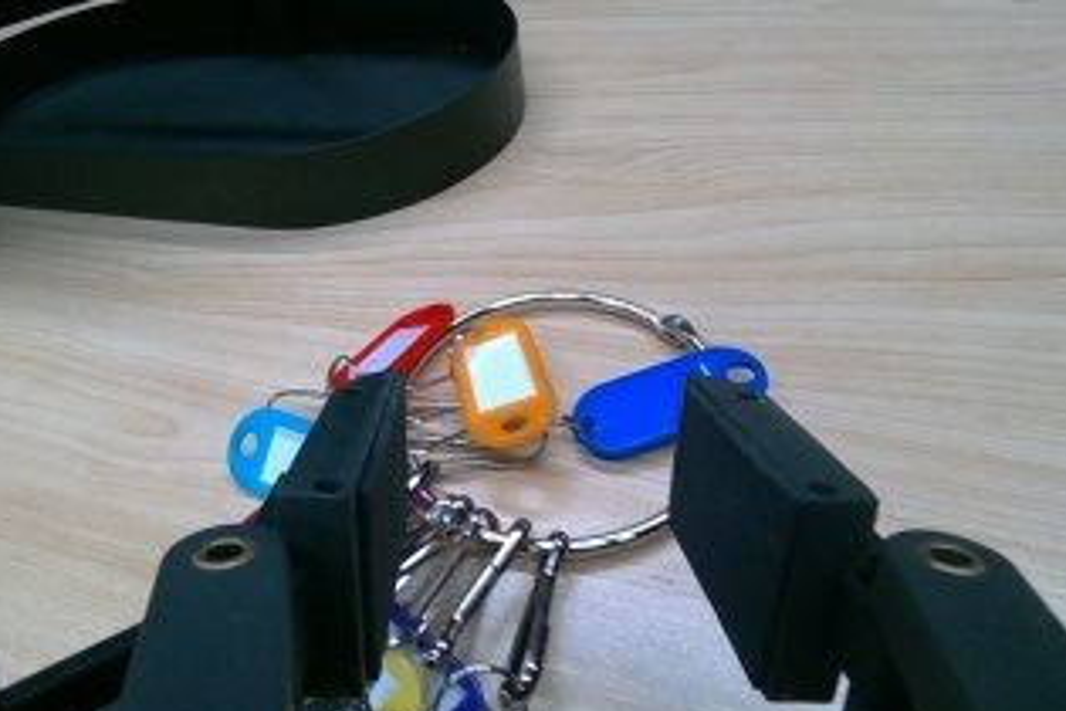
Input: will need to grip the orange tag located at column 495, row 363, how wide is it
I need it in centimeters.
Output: 2.1 cm.
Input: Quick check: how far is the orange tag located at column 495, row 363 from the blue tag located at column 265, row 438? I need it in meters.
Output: 0.061 m.
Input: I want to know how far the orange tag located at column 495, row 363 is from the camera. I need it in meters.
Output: 0.183 m.
